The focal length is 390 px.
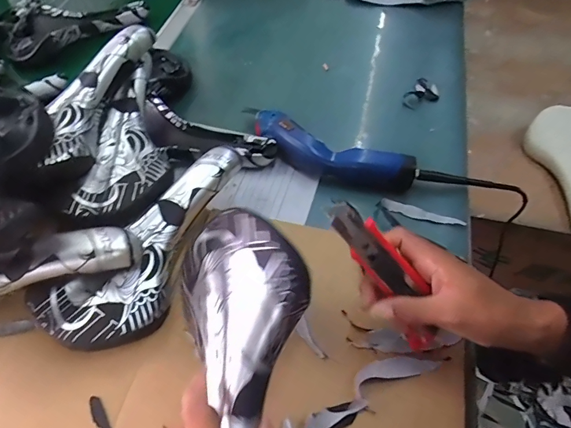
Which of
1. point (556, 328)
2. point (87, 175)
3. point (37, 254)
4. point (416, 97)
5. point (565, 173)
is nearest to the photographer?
point (556, 328)

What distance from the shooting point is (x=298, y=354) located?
41.2 centimetres

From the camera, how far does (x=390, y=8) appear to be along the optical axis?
78.4 centimetres

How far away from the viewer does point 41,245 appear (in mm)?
366

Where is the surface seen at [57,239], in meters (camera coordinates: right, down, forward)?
(-0.218, 0.025, 0.364)

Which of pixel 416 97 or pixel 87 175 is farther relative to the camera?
pixel 416 97

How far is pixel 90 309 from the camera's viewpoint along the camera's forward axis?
1.175ft

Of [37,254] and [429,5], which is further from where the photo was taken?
[429,5]

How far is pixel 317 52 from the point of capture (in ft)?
2.758

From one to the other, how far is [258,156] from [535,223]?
531 millimetres

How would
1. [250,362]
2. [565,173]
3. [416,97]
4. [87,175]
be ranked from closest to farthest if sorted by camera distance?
1. [250,362]
2. [87,175]
3. [416,97]
4. [565,173]

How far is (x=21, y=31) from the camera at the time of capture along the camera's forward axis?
70.8 cm

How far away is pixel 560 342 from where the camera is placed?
317 millimetres

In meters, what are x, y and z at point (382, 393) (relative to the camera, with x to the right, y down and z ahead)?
(0.085, 0.158, 0.353)

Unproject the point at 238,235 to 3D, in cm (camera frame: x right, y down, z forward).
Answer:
(-4.0, 1.8, 32.8)

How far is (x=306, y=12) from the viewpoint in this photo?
834mm

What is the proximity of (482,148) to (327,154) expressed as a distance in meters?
0.453

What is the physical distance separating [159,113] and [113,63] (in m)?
0.087

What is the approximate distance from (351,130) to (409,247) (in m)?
0.626

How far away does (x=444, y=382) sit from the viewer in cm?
36.0

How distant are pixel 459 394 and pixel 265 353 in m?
0.193

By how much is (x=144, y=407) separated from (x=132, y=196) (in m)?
0.205

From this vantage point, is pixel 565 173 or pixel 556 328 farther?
pixel 565 173
